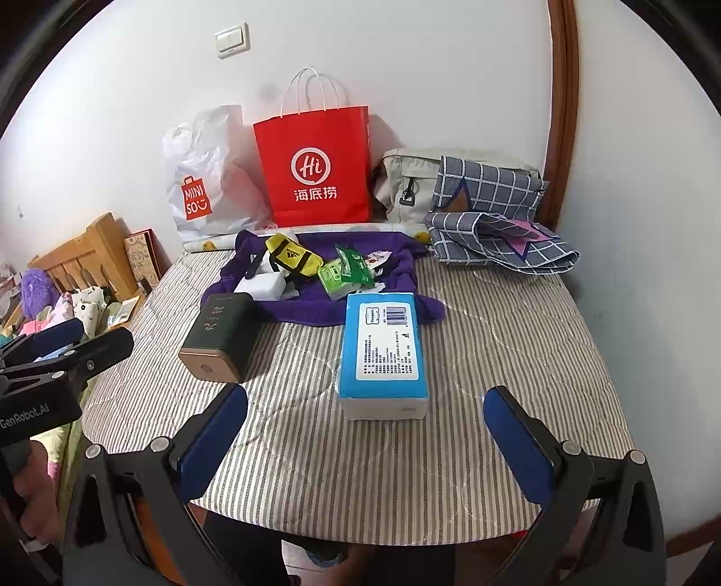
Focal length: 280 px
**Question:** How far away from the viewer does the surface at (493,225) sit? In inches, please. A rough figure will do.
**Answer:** Approx. 16 in.

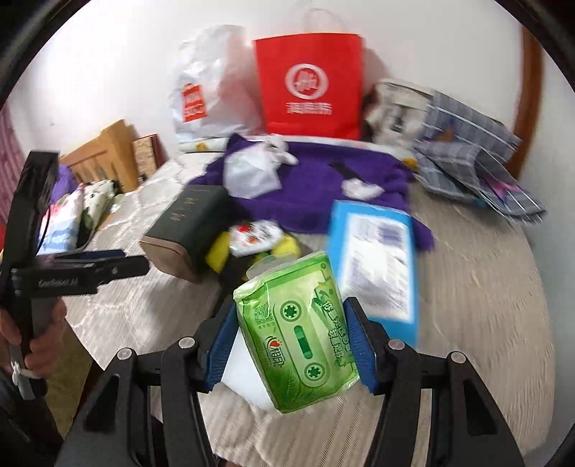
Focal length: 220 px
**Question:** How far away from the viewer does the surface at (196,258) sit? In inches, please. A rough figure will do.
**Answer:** Approx. 9 in.

